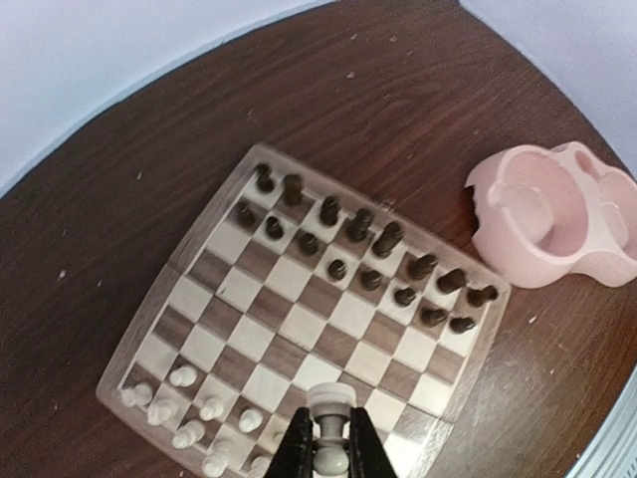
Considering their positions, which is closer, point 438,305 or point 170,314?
point 170,314

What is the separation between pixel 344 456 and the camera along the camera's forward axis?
0.08 meters

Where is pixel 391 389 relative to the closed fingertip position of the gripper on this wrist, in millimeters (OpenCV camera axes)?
(51, 62, 162)

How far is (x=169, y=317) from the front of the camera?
258mm

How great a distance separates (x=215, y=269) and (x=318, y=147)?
16.8 cm

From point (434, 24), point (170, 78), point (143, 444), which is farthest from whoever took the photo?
point (434, 24)

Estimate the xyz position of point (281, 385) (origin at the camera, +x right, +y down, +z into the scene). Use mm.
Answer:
(-37, 108, 250)

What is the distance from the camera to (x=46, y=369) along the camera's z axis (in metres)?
0.25

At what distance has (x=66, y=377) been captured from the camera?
25.1cm

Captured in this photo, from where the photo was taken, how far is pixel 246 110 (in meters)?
0.36

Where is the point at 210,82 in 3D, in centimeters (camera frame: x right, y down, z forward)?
(-14.7, -20.9, 36.7)

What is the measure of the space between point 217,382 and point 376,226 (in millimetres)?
191

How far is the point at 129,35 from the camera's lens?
1.017 ft

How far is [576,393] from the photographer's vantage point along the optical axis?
28.6 centimetres

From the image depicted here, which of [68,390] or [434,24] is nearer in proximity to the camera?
[68,390]

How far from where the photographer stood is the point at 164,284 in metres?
0.27

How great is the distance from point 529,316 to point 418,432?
0.17m

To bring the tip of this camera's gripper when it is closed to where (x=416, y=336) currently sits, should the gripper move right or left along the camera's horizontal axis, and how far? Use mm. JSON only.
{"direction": "right", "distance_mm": 74}

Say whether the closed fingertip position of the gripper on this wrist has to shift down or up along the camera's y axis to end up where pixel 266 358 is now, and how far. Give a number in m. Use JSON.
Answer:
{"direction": "down", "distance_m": 0.034}

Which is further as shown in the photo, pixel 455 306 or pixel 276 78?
pixel 276 78

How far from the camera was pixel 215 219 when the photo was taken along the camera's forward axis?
0.940 feet

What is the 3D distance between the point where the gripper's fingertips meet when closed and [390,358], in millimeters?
181

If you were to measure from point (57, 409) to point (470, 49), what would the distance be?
71.9 cm

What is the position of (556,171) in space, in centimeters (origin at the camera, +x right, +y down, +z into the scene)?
(26.3, -8.9, 31.7)

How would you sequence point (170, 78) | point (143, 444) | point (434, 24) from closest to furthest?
point (143, 444), point (170, 78), point (434, 24)

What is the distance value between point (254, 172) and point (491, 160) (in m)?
0.24

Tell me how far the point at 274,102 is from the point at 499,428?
16.92 inches
